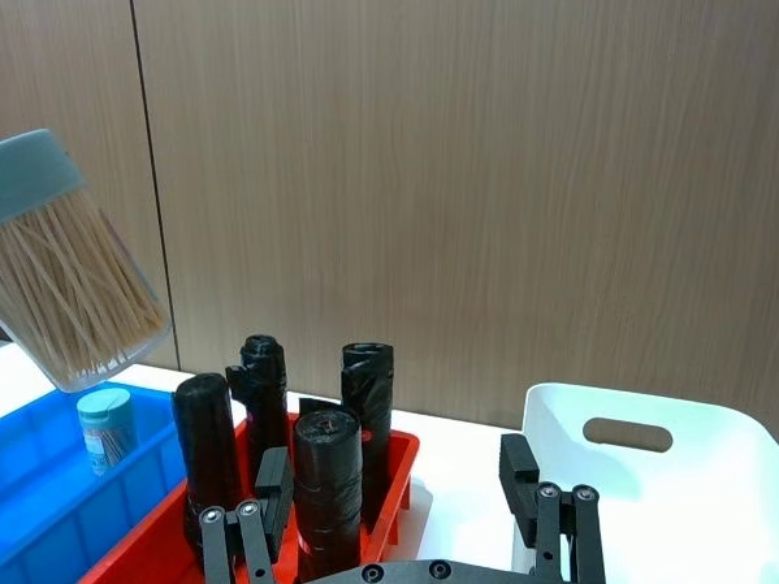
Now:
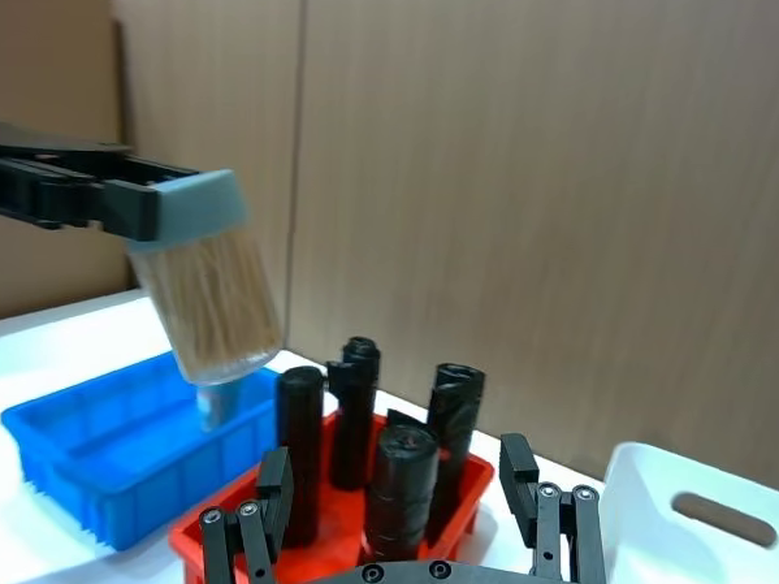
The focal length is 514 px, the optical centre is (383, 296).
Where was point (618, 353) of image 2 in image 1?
[512, 304]
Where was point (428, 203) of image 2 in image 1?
[304, 189]
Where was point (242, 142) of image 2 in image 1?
[88, 153]
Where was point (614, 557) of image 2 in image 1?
hidden
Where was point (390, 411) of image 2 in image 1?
[303, 400]
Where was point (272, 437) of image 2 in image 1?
[180, 460]
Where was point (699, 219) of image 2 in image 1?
[560, 164]
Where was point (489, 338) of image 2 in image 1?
[390, 315]
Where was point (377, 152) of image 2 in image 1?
[242, 144]
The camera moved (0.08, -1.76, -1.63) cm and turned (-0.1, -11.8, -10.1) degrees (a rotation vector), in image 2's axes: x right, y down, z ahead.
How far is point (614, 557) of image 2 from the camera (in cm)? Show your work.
Match in image 1: hidden, so can't triangulate
Estimated depth: about 47.5 cm
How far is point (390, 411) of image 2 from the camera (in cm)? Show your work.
Match in image 1: (303, 400)
Lens distortion: small
Without the rotation = (303, 400) rotated by (0.1, 11.8, 10.1) degrees = (392, 391)
Shift in y = 391 - 411 = -20 px
Pixels from centre = 391 - 296 = 95 px
Depth = (focal length * move down - pixels from centre * move ahead) / shift = (514 * (-1.76) - 95 * (-1.63)) / (-20) = (-904.64 - (-154.85)) / (-20) = -749.79 / (-20) = 37.5 cm
